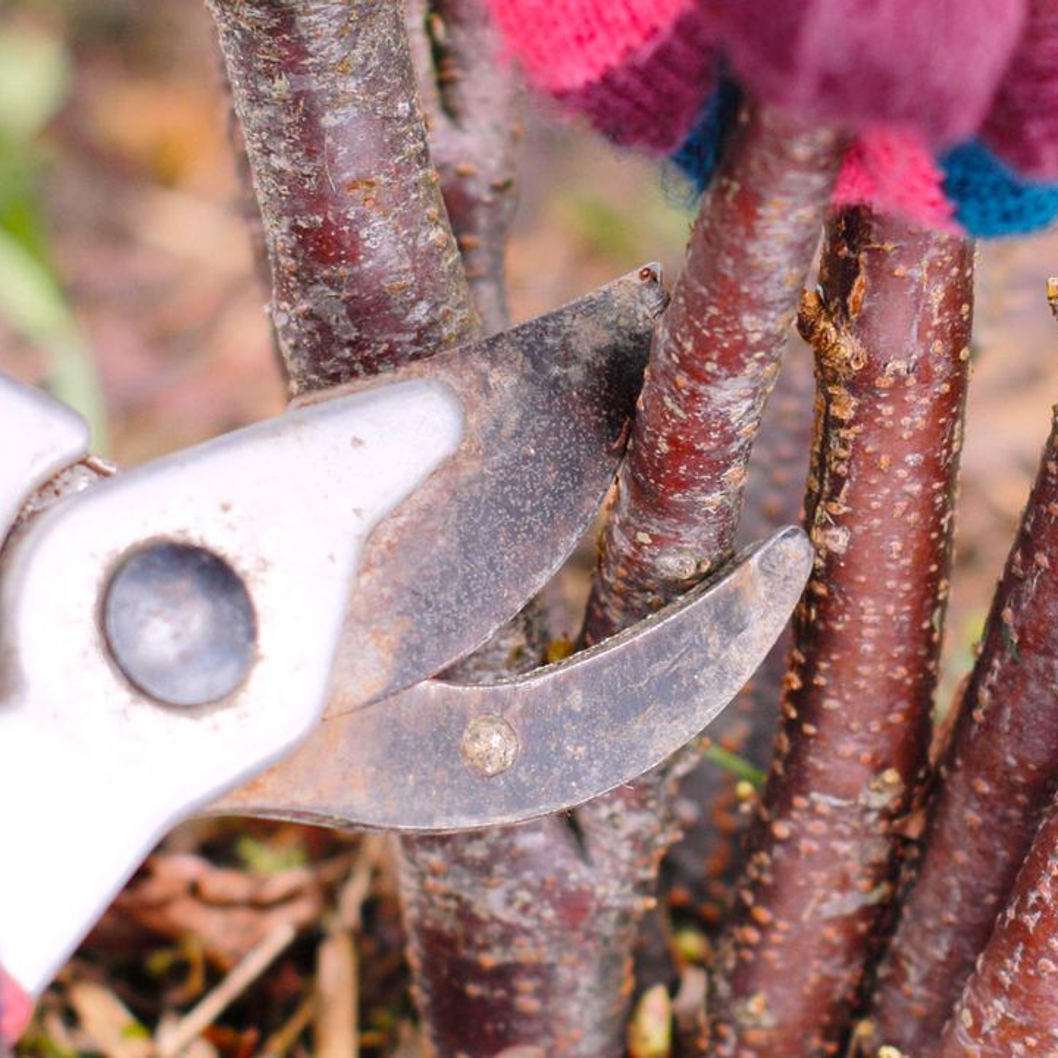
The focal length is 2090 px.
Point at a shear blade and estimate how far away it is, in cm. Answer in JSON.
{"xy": [537, 716], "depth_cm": 17.7}
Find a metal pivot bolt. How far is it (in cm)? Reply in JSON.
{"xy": [180, 623], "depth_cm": 16.3}
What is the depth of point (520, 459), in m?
0.175
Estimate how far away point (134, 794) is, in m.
0.162
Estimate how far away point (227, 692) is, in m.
0.164
